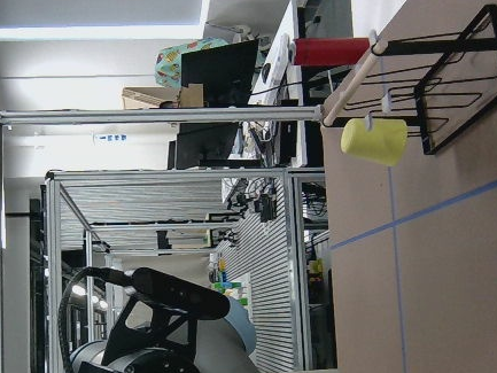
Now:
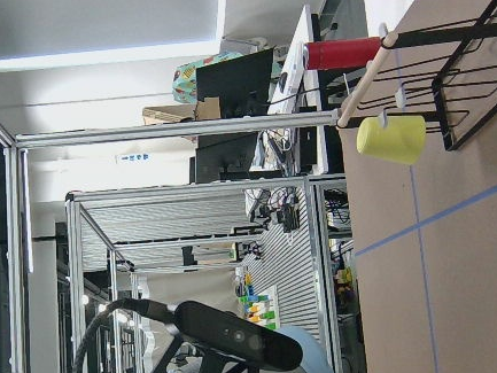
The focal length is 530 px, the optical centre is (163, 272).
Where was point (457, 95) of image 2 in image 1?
[438, 103]
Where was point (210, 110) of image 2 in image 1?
[193, 97]
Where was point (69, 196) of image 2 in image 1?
[49, 175]
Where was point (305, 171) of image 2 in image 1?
[284, 163]
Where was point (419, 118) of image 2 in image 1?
[401, 122]
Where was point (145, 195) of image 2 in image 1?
[124, 178]
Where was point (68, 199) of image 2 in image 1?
[48, 177]
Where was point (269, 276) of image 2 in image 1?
[243, 263]
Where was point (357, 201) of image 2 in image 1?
[336, 196]
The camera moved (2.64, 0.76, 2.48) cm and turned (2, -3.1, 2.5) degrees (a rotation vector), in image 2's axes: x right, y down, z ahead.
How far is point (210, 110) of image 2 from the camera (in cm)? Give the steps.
Same point in image 1: (193, 97)
Lens distortion: small
Without the rotation = (193, 97) rotated by (-2, 3.1, -2.5) degrees = (214, 115)
Shift in y = 115 - 110 = 5 px, too small to triangulate
Depth by eye ≈ 229.0 cm
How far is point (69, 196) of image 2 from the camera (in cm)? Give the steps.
Same point in image 1: (49, 175)
Lens distortion: small
Without the rotation = (49, 175) rotated by (-2, 3.1, -2.5) degrees = (76, 199)
Shift in x = 76 - 69 = 7 px, too small to triangulate
Depth by eye ≈ 216.6 cm
